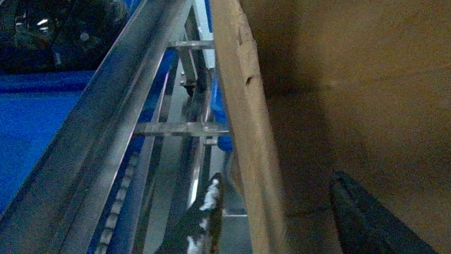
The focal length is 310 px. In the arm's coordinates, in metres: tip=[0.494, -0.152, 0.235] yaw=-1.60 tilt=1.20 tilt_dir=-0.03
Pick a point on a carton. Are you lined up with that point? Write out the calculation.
Carton: at (367, 76)
Going straight down, the gripper lands at: (279, 183)
Error right in the picture ≈ 0.131 m
Error up in the picture ≈ 0.225 m
Picture right, in the arm's axes = (cos(yaw), sin(yaw)) = (cos(-1.60), sin(-1.60)) = (-0.029, -1.000)
Picture up, in the arm's axes = (-sin(yaw), cos(yaw)) = (1.000, -0.029)
Move = error right × picture right + error up × picture up = 0.131 × (-0.029, -1.000) + 0.225 × (1.000, -0.029) = (0.221, -0.138) m
New position = tip + move = (0.494, -0.152) + (0.221, -0.138) = (0.715, -0.290) m
Length of the move = √(0.221² + (-0.138)²) = 0.261 m
Lined up (within 0.02 m)? 0.261 ≥ 0.02, so no
